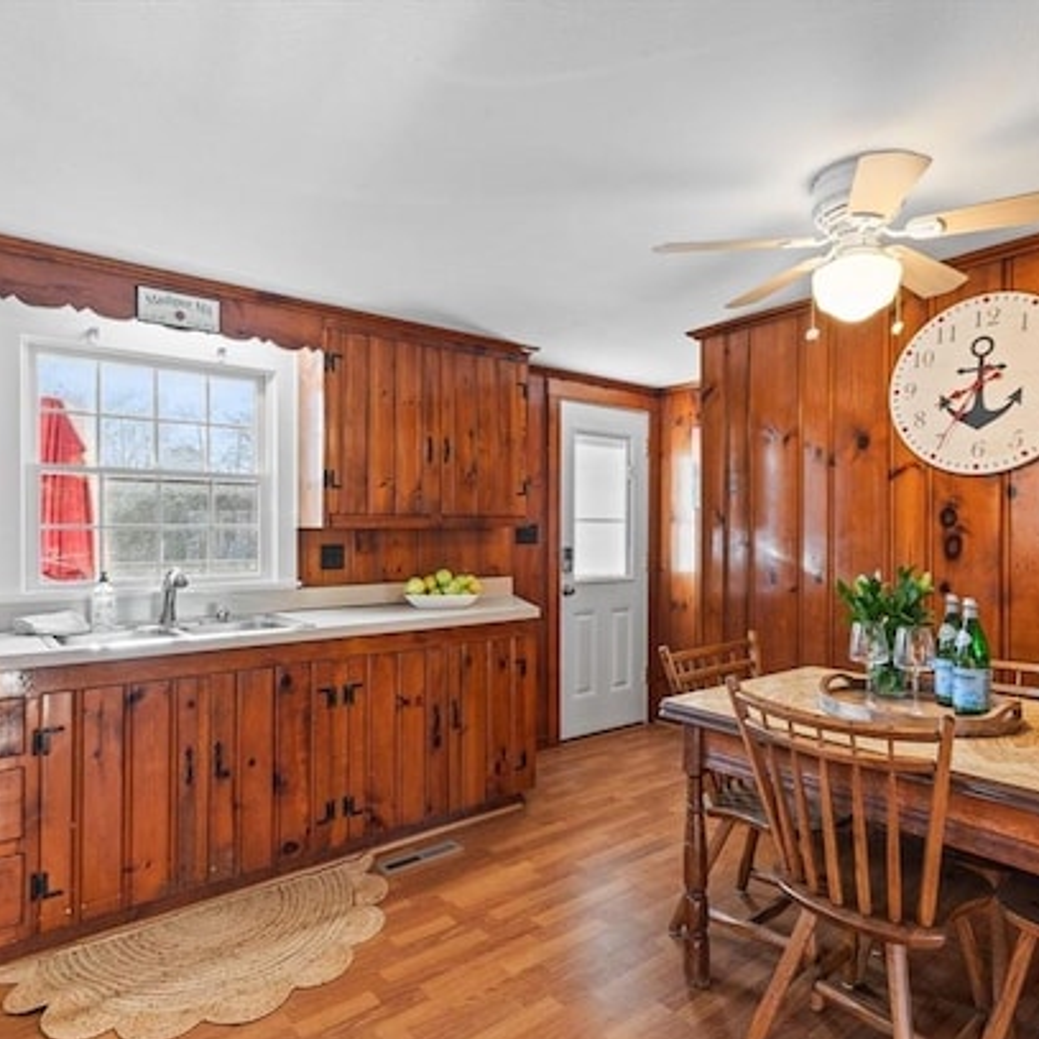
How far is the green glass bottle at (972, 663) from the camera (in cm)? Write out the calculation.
Edges: (973, 598), (970, 715)
Physical size ≈ 30.8 cm
Size in the image = √((973 - 970)² + (715 - 598)²) = 117 px
Focal length ≈ 750 px
Depth = focal length × physical size / size in the image = 750 × 30.8 / 117 = 197.4 cm
